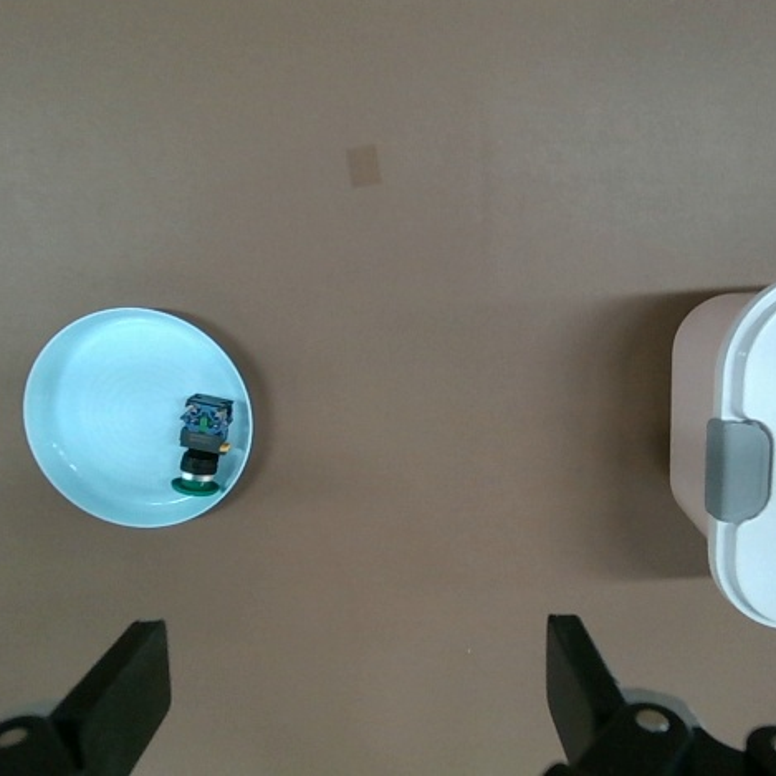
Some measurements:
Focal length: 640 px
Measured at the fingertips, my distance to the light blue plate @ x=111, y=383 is 43.7 centimetres.
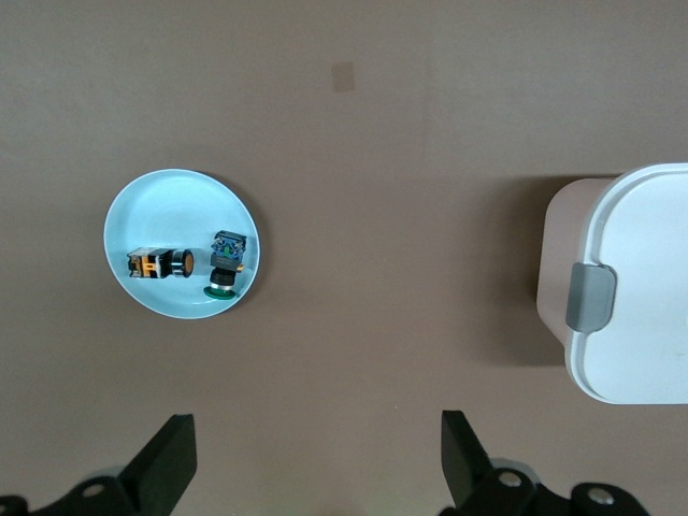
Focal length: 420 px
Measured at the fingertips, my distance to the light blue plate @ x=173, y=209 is 41.2 centimetres.
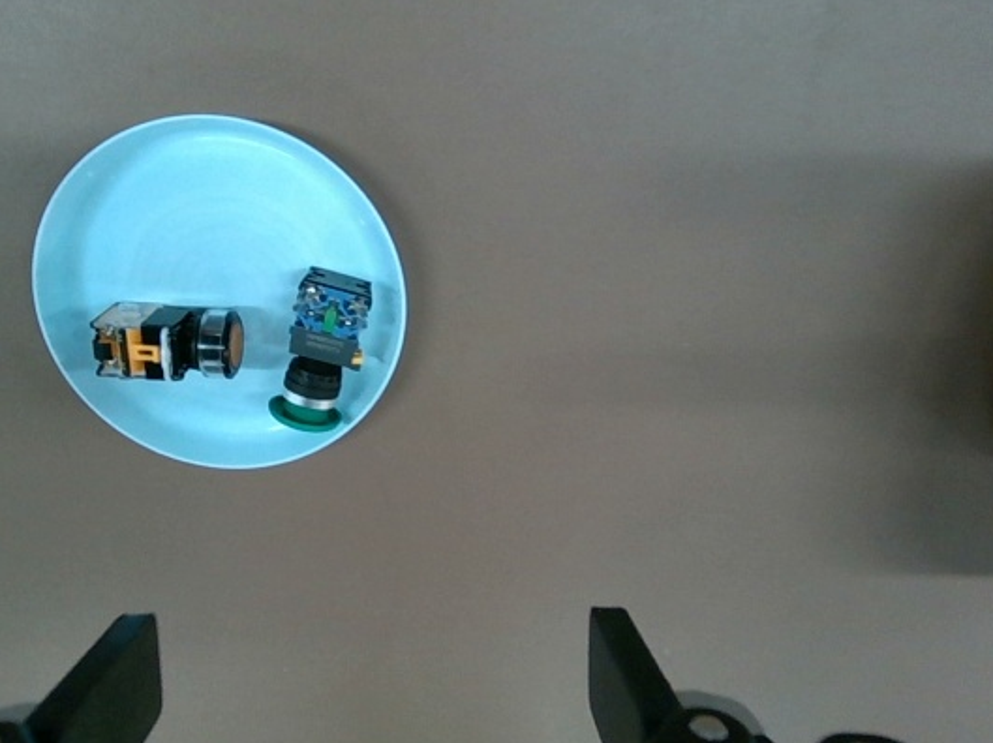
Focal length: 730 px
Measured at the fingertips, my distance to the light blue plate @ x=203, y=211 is 25.9 centimetres.
